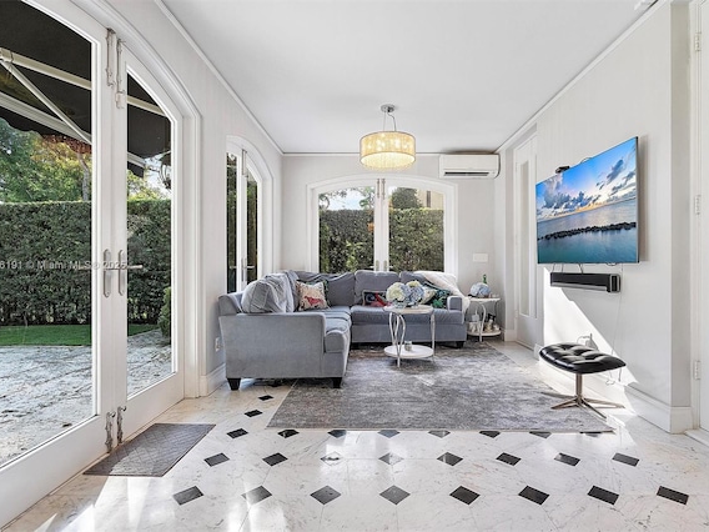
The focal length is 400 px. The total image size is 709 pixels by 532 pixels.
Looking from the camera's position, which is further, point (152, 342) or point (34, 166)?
point (152, 342)

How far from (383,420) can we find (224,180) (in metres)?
2.49

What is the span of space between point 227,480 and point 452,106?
12.4 ft

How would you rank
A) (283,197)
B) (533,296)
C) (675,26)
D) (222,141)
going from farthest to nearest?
1. (283,197)
2. (533,296)
3. (222,141)
4. (675,26)

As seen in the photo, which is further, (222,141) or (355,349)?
(355,349)

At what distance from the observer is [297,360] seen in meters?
3.27

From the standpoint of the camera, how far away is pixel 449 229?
6019 mm

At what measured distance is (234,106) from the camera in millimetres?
3883

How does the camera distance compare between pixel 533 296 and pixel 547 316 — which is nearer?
pixel 547 316

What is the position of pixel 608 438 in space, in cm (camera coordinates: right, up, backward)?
(149, -101, -230)

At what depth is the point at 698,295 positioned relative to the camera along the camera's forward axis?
2292 millimetres

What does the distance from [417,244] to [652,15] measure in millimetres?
3910

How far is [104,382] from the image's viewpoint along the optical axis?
216 cm

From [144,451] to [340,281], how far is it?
3.60m

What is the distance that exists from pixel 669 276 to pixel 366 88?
2770 millimetres

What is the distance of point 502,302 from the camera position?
557cm

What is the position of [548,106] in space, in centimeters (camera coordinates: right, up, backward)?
(193, 158, -392)

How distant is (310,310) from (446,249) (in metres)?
2.34

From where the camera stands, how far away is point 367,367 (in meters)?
3.96

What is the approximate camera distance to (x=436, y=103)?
13.1ft

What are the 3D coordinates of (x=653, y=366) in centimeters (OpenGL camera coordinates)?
(189, -64, -248)

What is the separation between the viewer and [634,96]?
264 cm

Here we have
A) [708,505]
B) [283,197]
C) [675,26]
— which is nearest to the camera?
[708,505]
